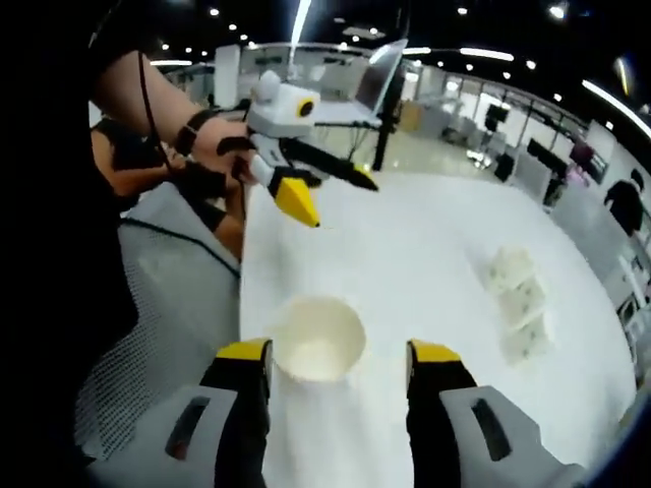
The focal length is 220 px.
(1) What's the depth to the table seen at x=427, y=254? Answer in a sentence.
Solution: The camera sees the table seen at x=427, y=254 at a depth of 363mm.
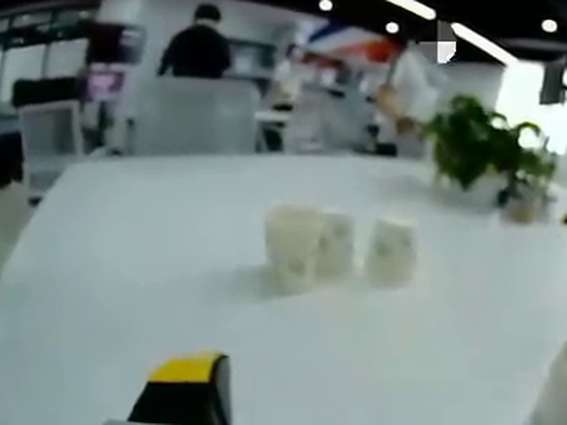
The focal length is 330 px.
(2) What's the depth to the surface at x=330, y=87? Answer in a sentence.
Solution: The camera sees the surface at x=330, y=87 at a depth of 4863mm.
